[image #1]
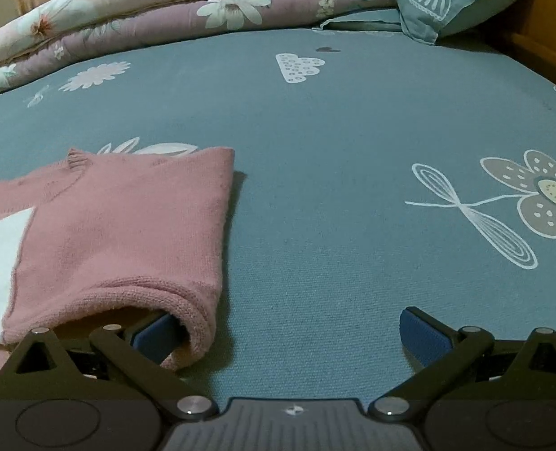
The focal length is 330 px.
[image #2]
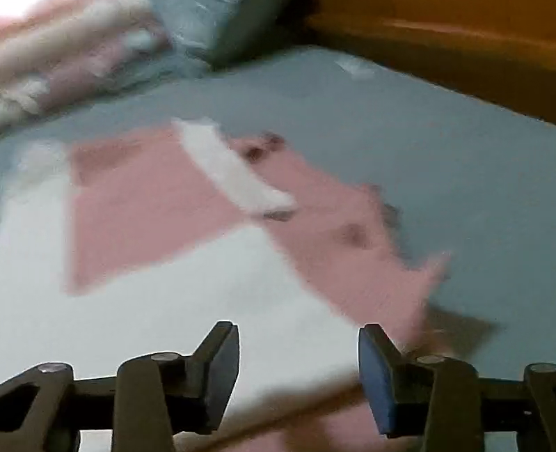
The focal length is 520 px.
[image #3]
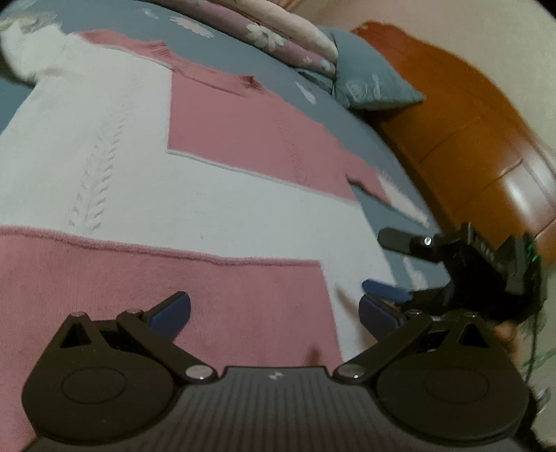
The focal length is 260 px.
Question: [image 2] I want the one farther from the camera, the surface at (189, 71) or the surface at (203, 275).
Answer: The surface at (189, 71)

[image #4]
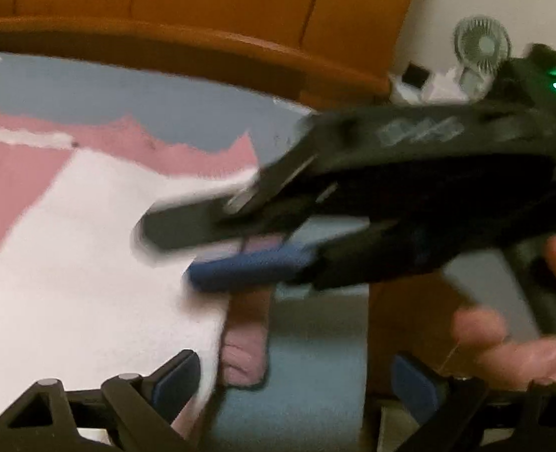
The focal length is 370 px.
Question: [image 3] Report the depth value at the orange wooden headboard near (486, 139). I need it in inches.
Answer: 28.4 inches

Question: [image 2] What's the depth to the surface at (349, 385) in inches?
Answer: 6.7 inches

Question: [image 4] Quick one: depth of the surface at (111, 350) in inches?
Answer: 5.9 inches

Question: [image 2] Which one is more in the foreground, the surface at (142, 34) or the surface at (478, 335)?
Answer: The surface at (478, 335)

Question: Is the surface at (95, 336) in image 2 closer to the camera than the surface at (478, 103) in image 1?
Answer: Yes

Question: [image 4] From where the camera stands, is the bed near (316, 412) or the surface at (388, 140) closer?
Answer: The surface at (388, 140)

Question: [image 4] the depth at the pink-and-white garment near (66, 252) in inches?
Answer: 7.2 inches

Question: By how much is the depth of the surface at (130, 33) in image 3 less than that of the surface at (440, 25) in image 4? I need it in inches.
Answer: 9.2 inches

